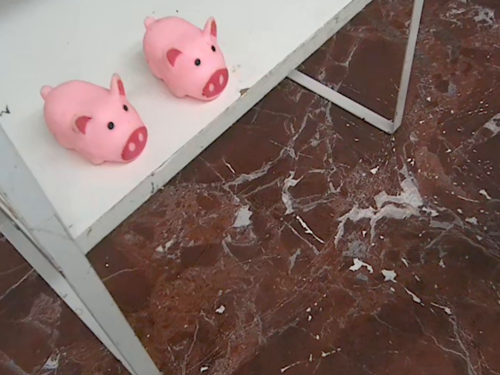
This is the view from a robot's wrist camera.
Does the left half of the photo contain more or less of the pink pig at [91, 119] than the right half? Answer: more
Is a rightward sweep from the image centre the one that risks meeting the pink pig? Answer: no
